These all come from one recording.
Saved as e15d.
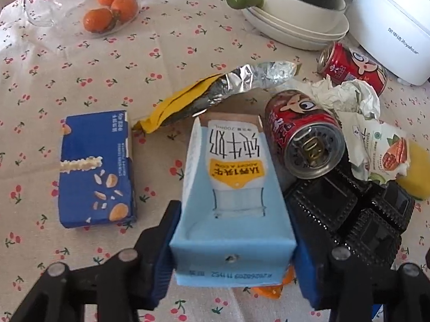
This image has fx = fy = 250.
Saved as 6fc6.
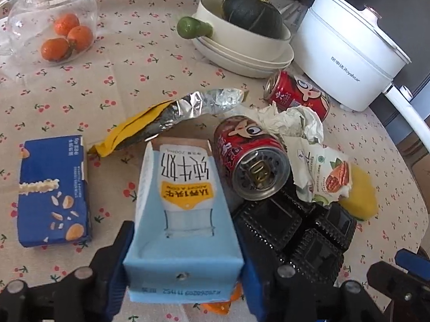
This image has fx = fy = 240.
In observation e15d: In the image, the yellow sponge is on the right.
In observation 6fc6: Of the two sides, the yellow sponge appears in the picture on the right.
